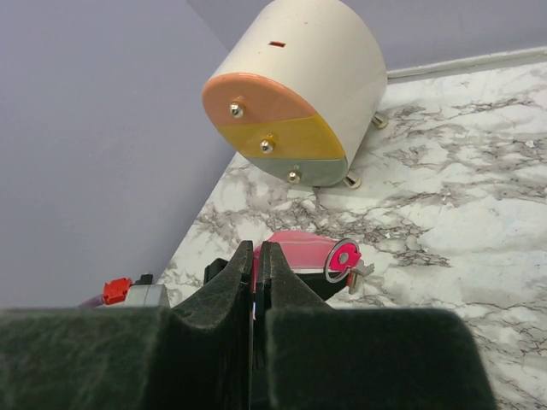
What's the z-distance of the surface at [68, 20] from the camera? 60.4 centimetres
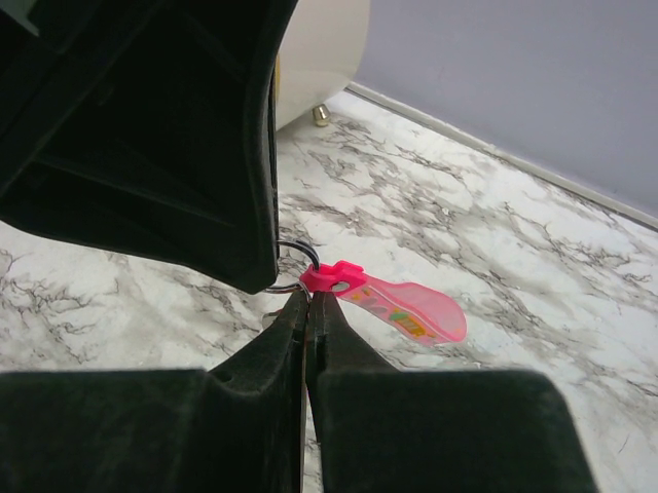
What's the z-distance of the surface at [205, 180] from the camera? 9.9 centimetres
